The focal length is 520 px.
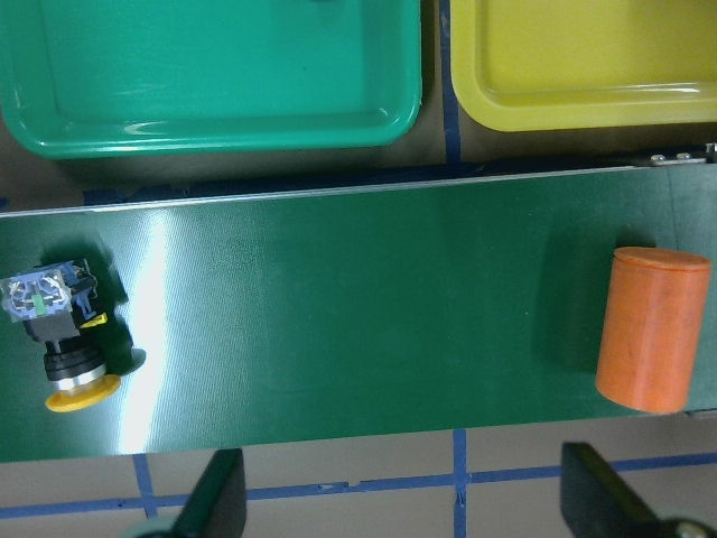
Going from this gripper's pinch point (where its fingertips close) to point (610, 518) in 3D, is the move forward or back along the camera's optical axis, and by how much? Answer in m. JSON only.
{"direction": "back", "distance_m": 0.043}

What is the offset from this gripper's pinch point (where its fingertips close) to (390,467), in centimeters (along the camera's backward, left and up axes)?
(-24.5, -0.9, -9.8)

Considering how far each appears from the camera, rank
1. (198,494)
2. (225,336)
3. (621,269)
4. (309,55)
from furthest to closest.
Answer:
(309,55)
(225,336)
(621,269)
(198,494)

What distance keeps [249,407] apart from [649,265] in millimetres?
237

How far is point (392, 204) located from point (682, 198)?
0.533 ft

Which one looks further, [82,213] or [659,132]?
[659,132]

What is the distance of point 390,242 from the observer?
290 millimetres

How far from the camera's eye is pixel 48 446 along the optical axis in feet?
1.034

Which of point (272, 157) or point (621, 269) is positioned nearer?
point (621, 269)

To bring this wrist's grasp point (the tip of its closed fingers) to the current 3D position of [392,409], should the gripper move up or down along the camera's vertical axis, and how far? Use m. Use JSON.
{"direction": "down", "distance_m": 0.027}

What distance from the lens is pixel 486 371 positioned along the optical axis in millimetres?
310

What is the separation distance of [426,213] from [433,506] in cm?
25.6

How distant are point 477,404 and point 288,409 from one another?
0.115 meters

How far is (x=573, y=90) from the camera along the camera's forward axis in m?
0.336

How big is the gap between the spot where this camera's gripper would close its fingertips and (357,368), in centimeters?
14.9

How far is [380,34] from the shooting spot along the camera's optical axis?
1.057ft

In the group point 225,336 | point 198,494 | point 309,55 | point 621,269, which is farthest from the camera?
point 309,55

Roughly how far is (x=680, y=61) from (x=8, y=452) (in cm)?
48.9

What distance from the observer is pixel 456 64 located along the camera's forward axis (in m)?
0.305

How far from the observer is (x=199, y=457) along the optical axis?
0.399 meters

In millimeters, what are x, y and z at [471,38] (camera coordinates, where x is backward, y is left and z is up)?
(-302, -62, 132)

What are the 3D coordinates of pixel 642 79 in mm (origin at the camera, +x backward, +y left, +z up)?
(-335, -180, 121)

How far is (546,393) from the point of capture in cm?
31.4

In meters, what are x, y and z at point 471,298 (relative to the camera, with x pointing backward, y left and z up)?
(-0.299, -0.061, -0.019)

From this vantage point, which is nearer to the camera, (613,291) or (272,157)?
(613,291)

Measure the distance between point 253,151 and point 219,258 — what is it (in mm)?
87

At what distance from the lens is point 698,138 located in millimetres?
346
